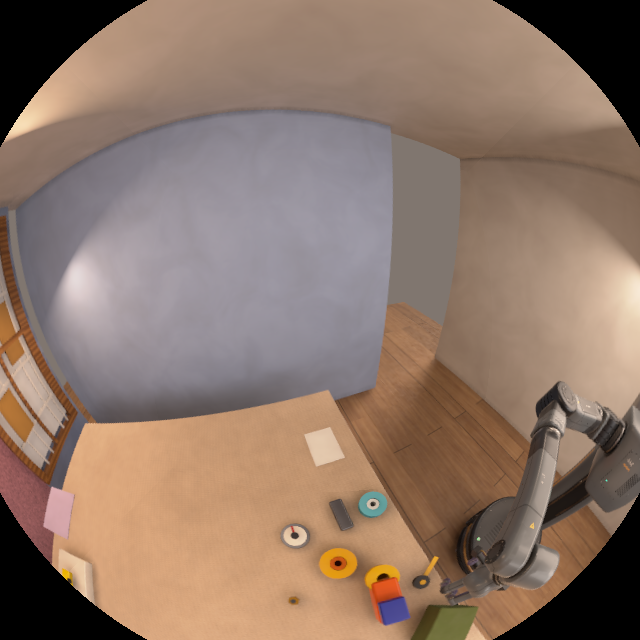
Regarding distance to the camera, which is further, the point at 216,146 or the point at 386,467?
the point at 386,467

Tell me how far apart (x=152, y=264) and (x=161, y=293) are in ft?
0.63

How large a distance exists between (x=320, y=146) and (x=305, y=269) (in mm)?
808

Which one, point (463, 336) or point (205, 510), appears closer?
point (205, 510)

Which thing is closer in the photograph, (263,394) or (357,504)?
(357,504)

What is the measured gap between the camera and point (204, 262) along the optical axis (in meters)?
1.14

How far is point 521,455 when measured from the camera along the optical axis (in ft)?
3.52

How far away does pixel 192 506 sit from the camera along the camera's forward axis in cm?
53.9

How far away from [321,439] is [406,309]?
11.078ft

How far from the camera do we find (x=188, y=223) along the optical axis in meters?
1.00

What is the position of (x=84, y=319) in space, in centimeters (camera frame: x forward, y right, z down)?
(91.5, -169.2, -0.4)

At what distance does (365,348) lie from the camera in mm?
1840

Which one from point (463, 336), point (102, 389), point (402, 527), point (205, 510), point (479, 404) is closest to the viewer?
point (402, 527)

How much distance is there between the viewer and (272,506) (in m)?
0.60

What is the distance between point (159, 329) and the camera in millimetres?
1188

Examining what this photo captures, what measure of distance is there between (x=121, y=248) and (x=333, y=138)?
4.815ft

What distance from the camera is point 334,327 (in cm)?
163.7

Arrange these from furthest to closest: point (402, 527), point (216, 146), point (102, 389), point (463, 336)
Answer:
point (463, 336) > point (102, 389) > point (216, 146) > point (402, 527)

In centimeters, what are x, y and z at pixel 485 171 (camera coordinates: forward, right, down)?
(124.5, 149.1, -133.8)

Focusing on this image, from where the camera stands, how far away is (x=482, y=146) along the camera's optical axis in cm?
98.2

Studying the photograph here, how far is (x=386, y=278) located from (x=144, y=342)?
6.045 feet

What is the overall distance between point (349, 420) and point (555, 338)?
6.283ft

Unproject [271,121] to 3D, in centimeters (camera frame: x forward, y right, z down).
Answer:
(87.9, -28.1, -115.2)
